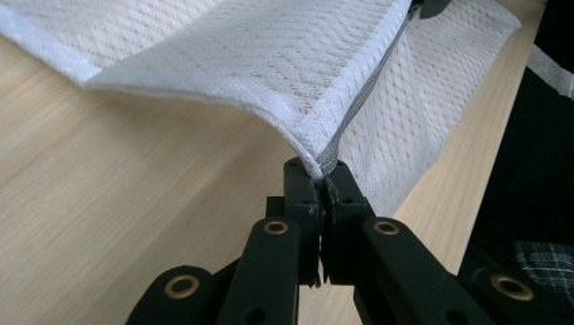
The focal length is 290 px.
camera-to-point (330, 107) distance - 9.5 cm.
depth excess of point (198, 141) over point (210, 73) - 4.4 cm.
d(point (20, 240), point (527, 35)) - 39.4 cm.
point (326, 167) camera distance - 9.3 cm.
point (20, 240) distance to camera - 10.9 cm.
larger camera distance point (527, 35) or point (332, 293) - Point (527, 35).
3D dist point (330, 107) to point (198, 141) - 7.4 cm.
